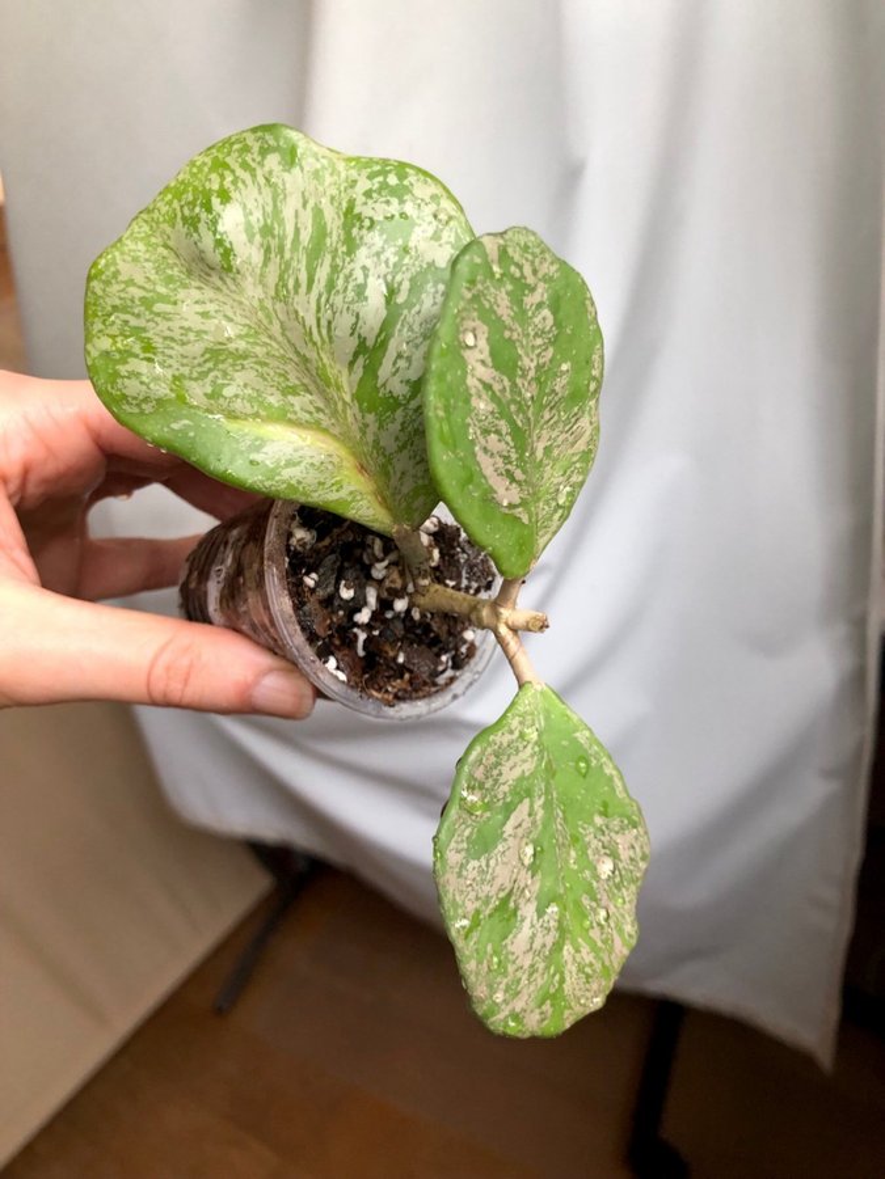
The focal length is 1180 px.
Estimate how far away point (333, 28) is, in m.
0.35
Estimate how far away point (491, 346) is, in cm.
19.9
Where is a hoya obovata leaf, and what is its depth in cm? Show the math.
Pixel: (282, 321)
Edges: (215, 144), (369, 525)
Size in the image = sqrt((369 - 215)**2 + (525 - 144)**2) = 411 px
Real size ~ 7.6 cm
Depth = focal length * real size / size in the image = 1180 * 7.6 / 411 = 21.8 cm
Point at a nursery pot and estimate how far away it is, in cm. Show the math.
Pixel: (272, 609)
Edges: (198, 544), (463, 693)
Size in the image = sqrt((463 - 198)**2 + (693 - 544)**2) = 304 px
Real size ~ 7.3 cm
Depth = focal length * real size / size in the image = 1180 * 7.3 / 304 = 28.3 cm
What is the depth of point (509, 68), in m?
0.36
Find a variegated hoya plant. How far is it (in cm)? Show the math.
Pixel: (380, 432)
Edges: (249, 131), (610, 983)
Size in the image = sqrt((610 - 249)**2 + (983 - 131)**2) = 925 px
Real size ~ 17.0 cm
Depth = focal length * real size / size in the image = 1180 * 17.0 / 925 = 21.7 cm
